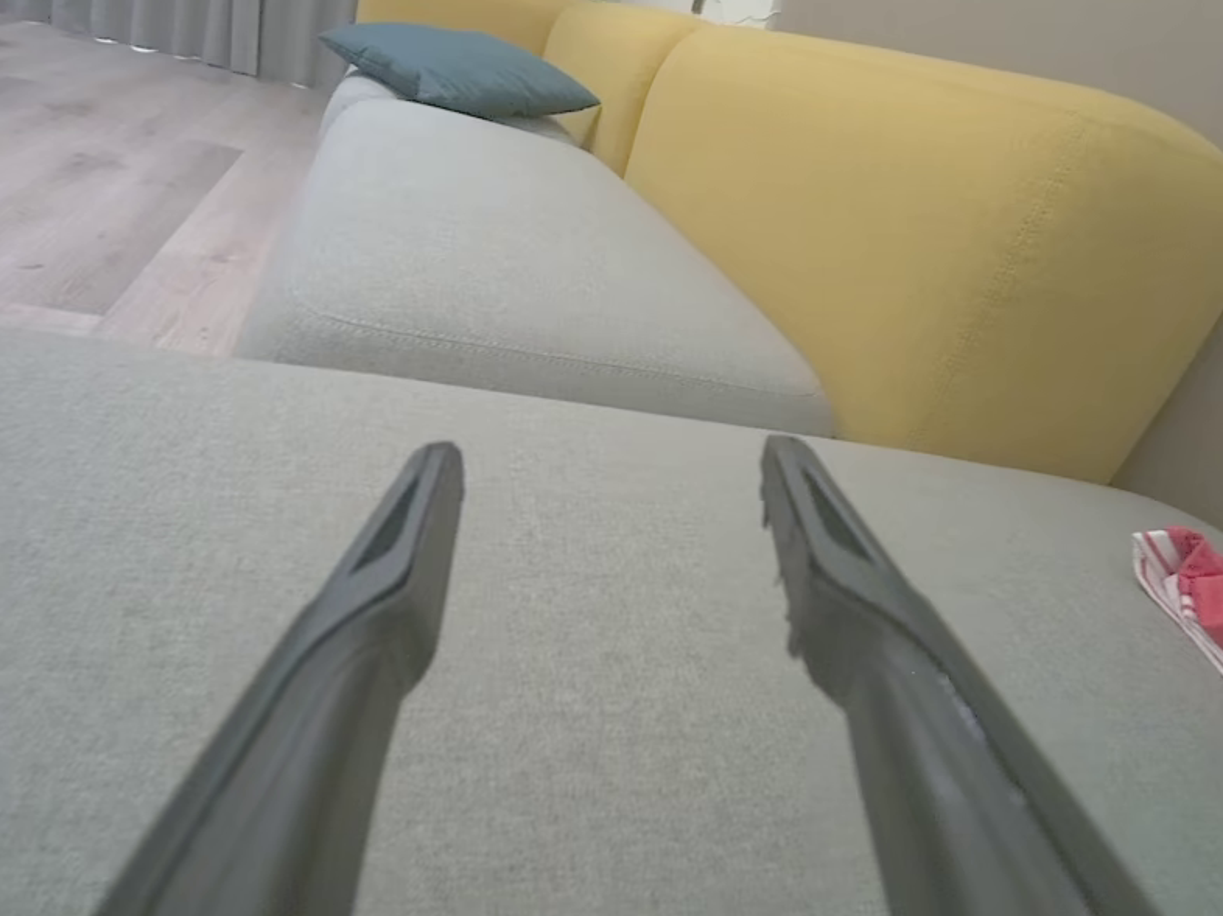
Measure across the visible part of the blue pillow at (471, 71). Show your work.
True size: about 65.8 cm
Endpoints: (320, 37), (598, 101)
Size in the image = sqrt((598 - 320)^2 + (101 - 37)^2) = 285 px
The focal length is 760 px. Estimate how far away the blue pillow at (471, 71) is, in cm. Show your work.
Depth = focal length * true size / size in the image = 760 * 65.8 / 285 = 175.5 cm
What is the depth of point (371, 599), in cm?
7.8
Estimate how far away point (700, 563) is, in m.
0.36
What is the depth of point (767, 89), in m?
1.11
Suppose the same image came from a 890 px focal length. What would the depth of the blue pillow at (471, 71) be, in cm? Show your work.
Depth = focal length * true size / size in the image = 890 * 65.8 / 285 = 205.5 cm
